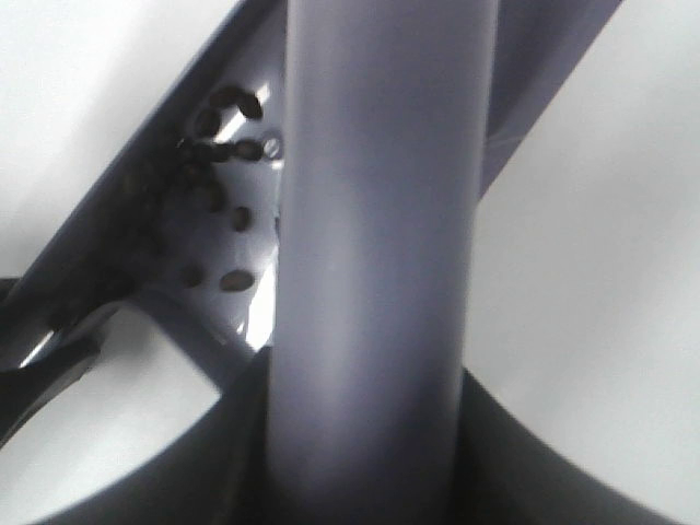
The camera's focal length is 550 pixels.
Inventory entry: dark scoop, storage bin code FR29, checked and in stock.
**Question:** What's the 3D distance the spot at (384, 219) to the surface at (364, 349) in inches?
**Answer:** 0.7 inches.

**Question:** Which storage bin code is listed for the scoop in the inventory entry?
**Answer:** The storage bin code listed is FR29.

**Question:** Is it more than 5 inches from the camera to the spot at (384, 219)? (yes/no)
**Answer:** No.

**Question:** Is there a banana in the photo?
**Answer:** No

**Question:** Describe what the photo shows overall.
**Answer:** A blurry greyish-purple bar runs from top to bottom close to the camera. Behind it is a dark, shiny object with small brown bean-like pieces on it, against a plain light surface.

**Question:** What distance is the surface at (46, 148) from the camera at in inches?
**Answer:** 9.4 inches.

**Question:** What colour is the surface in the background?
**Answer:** Pale grey or off-white

